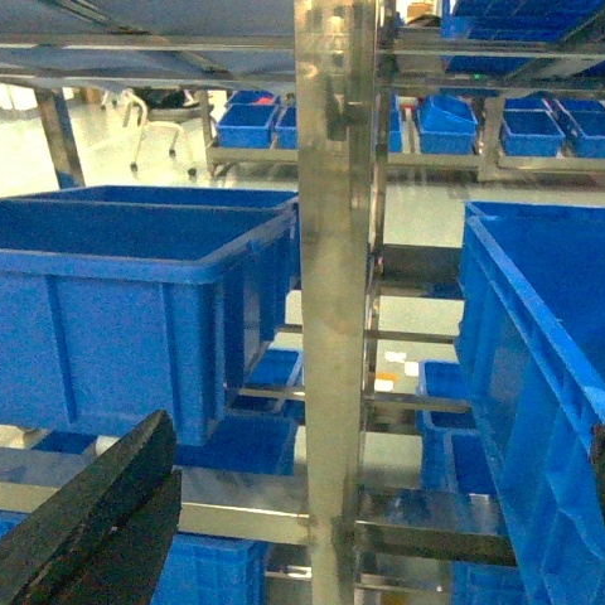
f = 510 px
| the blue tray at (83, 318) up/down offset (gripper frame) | Down by 151 mm. |
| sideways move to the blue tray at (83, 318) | Left by 227 mm. |
